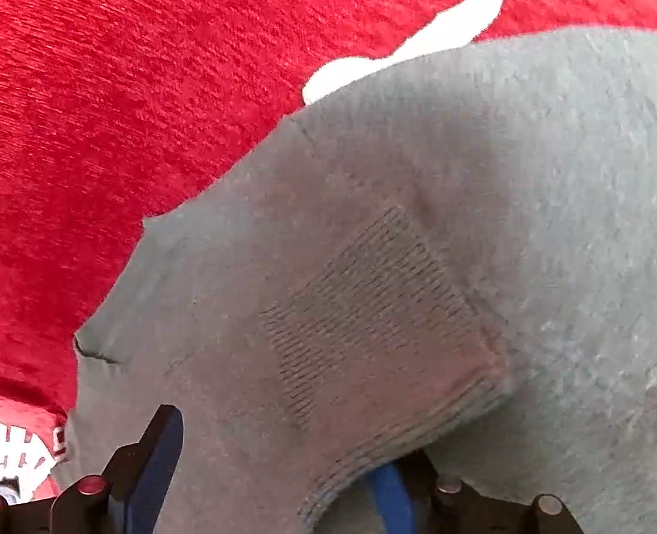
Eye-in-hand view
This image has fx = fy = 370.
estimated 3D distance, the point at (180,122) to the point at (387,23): 127 millimeters
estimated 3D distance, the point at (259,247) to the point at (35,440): 586 millimeters
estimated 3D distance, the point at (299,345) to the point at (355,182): 71 millimeters
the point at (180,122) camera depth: 189 millimeters
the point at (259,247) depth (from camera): 171 millimeters
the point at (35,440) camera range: 419 millimeters
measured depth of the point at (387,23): 164 millimeters
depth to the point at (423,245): 129 millimeters
